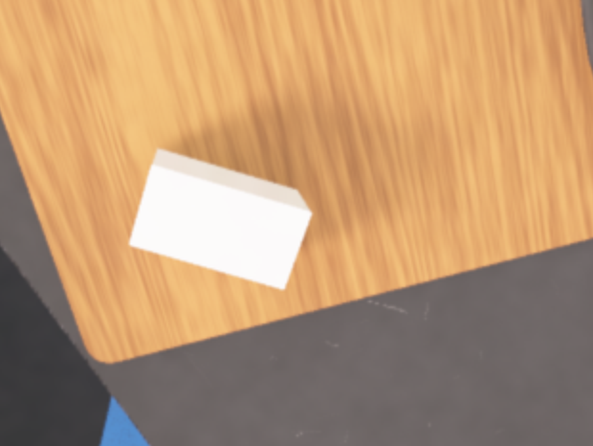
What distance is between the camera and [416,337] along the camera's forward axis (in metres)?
0.415

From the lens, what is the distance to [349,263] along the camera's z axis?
1.304 ft

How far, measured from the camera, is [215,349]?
402 millimetres

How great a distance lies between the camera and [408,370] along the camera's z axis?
16.52 inches

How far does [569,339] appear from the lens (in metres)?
0.427

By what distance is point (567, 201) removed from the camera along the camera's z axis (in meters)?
0.404

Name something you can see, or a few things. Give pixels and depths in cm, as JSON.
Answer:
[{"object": "block", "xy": [220, 219], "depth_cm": 33.2}]

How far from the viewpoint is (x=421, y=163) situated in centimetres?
38.9
